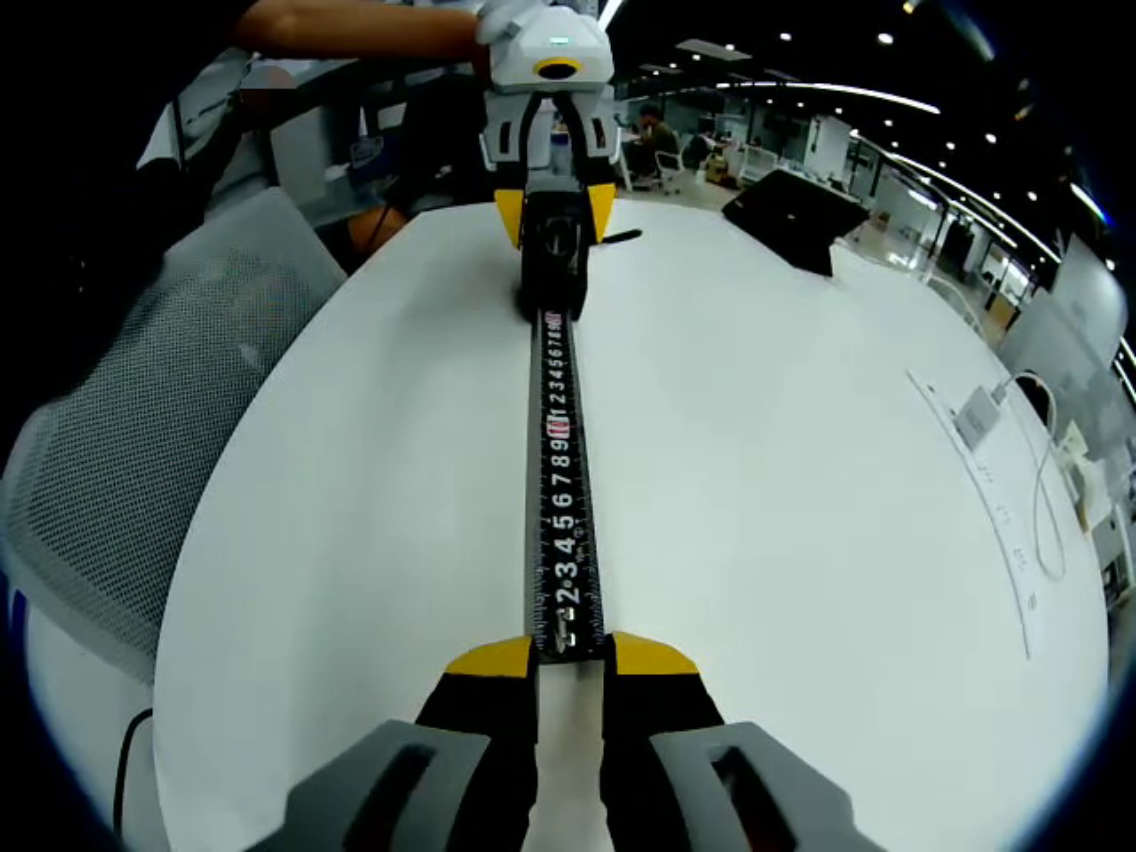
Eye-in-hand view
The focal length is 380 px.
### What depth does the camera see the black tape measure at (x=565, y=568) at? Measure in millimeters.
134 millimeters

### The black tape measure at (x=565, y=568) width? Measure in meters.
0.025 meters

